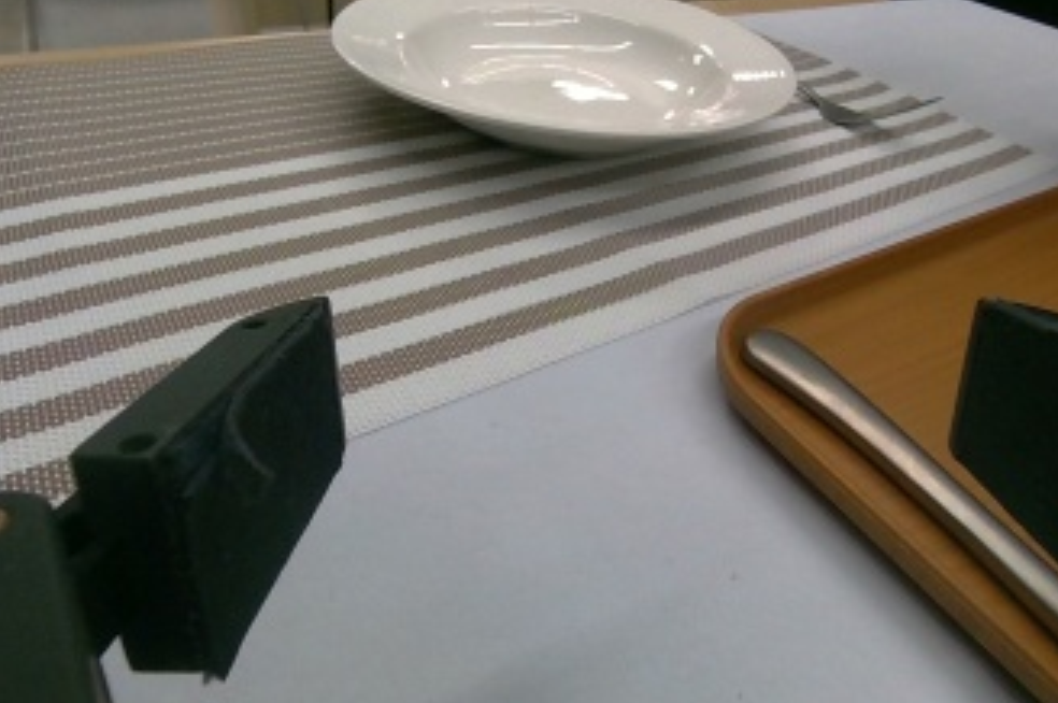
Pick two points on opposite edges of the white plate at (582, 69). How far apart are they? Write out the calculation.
Physical size ≈ 20.2 cm
Edges: (333, 27), (785, 102)
Apparent size = √((785 − 333)² + (102 − 27)²) = 458 px
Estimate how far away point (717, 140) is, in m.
0.343
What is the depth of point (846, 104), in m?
0.400
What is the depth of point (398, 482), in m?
0.168
